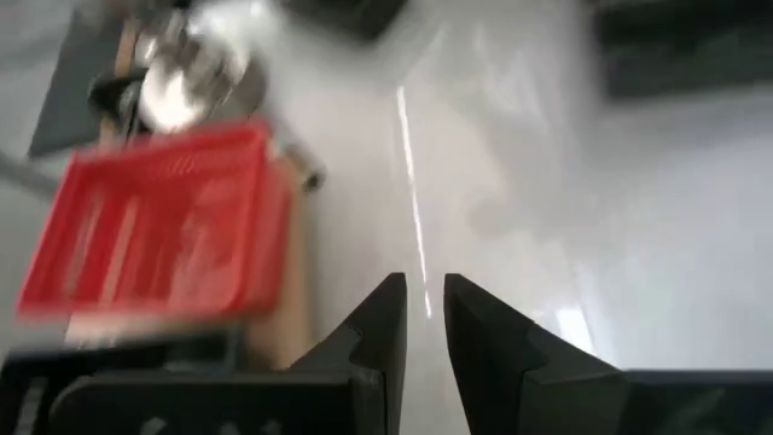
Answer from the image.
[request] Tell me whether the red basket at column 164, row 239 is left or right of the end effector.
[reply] left
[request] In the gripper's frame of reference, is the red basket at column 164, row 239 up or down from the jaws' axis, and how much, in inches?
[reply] 2.5 down
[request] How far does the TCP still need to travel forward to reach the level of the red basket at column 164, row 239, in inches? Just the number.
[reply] 7.4
